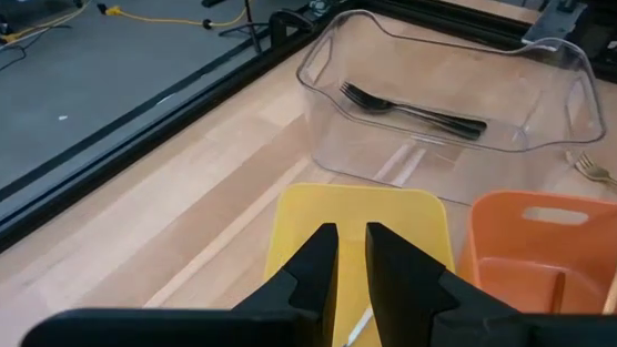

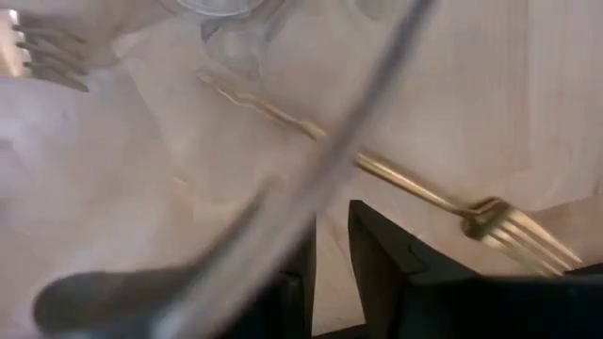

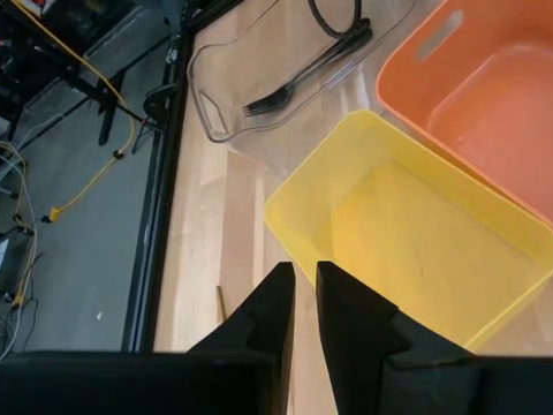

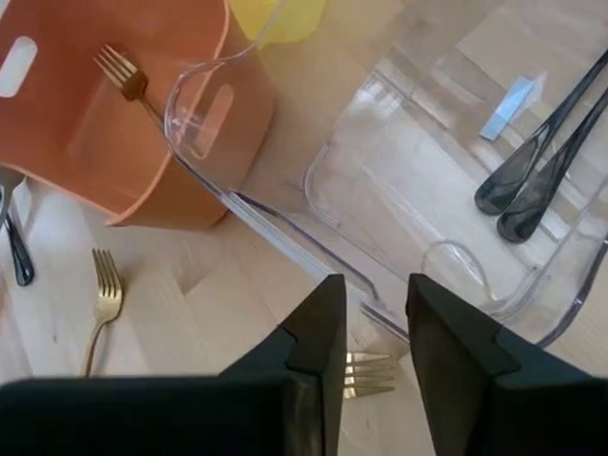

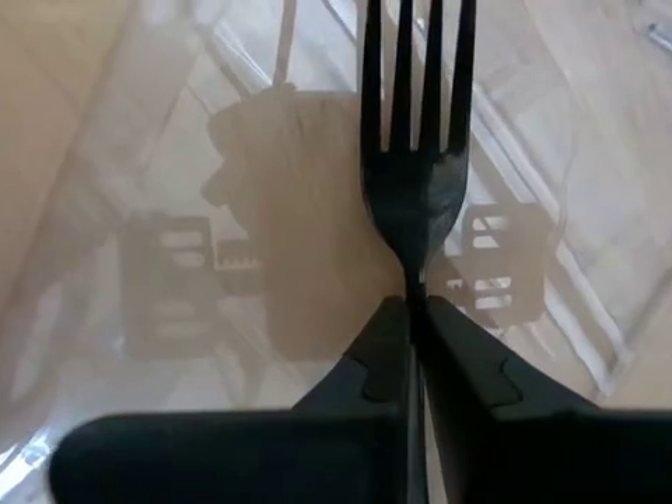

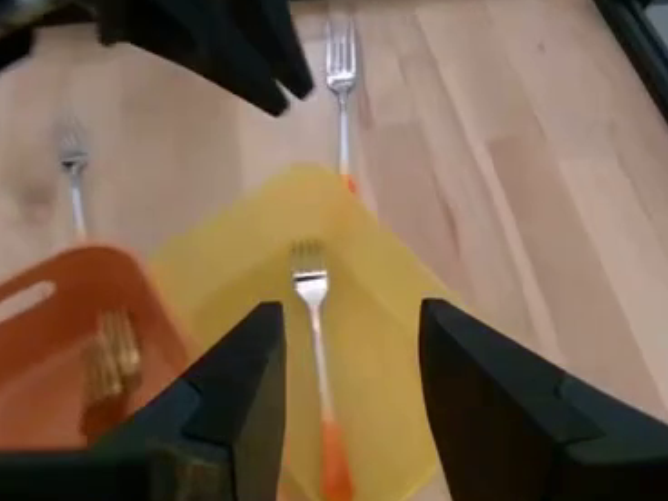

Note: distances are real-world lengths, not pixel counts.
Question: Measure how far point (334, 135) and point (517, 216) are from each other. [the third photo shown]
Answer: Approx. 151 millimeters

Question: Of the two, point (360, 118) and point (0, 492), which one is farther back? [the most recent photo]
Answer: Point (360, 118)

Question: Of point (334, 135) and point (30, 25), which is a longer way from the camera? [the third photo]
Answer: Point (30, 25)

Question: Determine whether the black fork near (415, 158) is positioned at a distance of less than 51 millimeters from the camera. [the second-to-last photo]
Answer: No

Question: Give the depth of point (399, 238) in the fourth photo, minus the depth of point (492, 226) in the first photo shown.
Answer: -61 millimeters

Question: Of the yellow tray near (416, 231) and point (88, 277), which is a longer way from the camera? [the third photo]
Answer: Point (88, 277)

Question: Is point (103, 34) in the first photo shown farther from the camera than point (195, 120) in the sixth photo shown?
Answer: Yes

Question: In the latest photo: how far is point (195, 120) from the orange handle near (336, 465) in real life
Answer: Approx. 287 millimeters

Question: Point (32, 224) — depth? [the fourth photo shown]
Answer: Approx. 365 millimeters

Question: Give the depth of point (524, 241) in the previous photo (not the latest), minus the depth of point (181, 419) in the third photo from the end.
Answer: 75 millimeters

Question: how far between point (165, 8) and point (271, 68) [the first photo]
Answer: Approx. 2657 millimeters

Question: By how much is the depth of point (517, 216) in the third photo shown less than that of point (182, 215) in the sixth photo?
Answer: 200 millimeters

